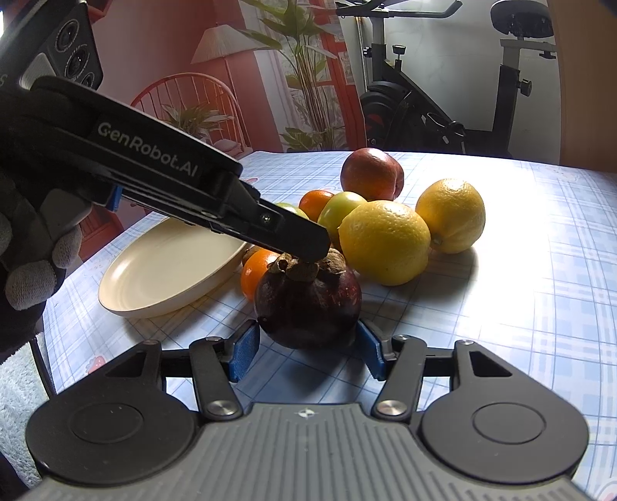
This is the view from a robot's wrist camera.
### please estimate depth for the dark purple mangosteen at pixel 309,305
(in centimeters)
About 11.7 centimeters

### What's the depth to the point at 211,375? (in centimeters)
About 7.1 centimeters

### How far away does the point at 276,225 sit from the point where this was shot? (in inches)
About 4.4 inches

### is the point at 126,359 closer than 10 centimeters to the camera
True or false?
True

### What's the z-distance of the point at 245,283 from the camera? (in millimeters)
About 191 millimeters

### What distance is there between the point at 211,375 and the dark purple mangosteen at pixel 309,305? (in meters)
About 0.055 meters

